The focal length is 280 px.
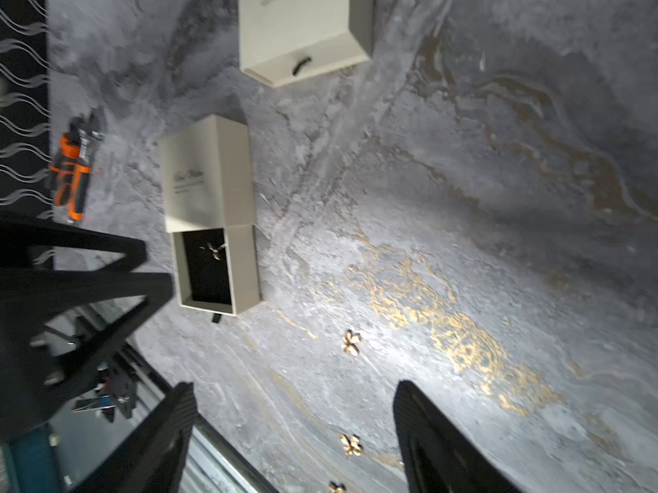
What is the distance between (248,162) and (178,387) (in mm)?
179

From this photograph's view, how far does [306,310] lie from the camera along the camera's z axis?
0.22 metres

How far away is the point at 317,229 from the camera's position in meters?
0.20

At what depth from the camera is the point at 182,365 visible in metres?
0.31

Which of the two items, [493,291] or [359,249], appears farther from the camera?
[359,249]

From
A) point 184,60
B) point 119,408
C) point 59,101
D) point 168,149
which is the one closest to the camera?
point 168,149

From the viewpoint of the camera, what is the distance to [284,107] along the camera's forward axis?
20.7cm

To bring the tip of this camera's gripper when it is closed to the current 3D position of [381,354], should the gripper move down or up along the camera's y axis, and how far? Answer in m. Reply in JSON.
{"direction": "down", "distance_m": 0.019}

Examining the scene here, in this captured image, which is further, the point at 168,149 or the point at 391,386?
the point at 168,149

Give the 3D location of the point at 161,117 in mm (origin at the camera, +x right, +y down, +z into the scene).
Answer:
(-184, -132, 279)

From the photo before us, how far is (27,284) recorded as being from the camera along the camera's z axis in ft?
0.36

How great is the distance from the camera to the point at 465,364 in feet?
0.56

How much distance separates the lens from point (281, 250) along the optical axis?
22.3 cm

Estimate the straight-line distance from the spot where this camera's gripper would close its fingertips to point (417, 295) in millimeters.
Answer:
107

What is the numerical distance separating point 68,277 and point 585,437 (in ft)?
0.87

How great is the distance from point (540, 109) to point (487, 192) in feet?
0.13

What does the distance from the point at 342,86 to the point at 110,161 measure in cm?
34.6

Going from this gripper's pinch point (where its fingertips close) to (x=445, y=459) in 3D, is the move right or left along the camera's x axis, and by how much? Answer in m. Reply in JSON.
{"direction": "right", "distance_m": 0.037}

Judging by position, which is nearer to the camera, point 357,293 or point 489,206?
point 489,206

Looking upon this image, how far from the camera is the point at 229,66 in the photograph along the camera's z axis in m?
0.23

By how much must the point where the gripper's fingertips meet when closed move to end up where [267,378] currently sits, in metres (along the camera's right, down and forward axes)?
(-0.045, 0.061, 0.149)

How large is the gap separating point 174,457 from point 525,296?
167 millimetres

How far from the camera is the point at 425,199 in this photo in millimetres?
170

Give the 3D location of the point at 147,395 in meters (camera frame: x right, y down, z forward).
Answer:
(-0.246, 0.189, 0.349)

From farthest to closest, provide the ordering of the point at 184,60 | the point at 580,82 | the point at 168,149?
the point at 184,60, the point at 168,149, the point at 580,82

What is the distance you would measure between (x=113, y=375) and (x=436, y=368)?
17.06 inches

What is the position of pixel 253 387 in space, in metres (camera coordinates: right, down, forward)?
(-0.072, 0.123, 0.254)
